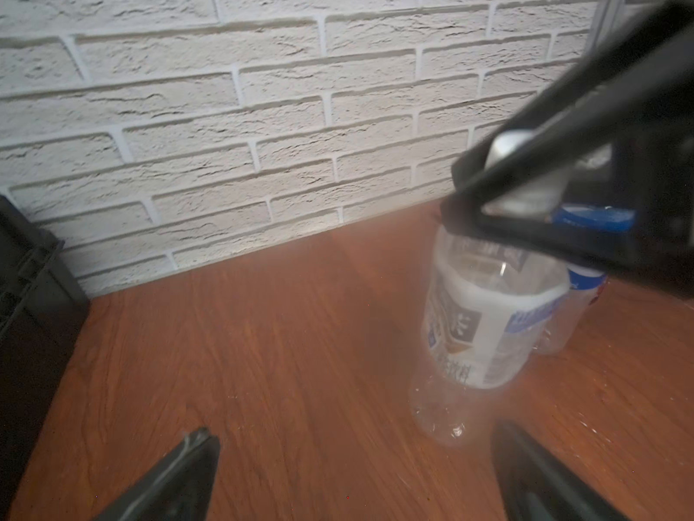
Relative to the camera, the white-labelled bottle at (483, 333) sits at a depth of 14.4 centimeters.
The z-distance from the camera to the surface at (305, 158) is 53.9 centimeters.
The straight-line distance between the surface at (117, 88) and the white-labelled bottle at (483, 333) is 51.6 centimeters.
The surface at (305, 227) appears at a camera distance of 60.7 centimeters.
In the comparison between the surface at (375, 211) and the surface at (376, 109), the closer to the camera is the surface at (376, 109).
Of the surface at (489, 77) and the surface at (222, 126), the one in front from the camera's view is the surface at (222, 126).
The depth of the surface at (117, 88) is 40.4 centimeters.
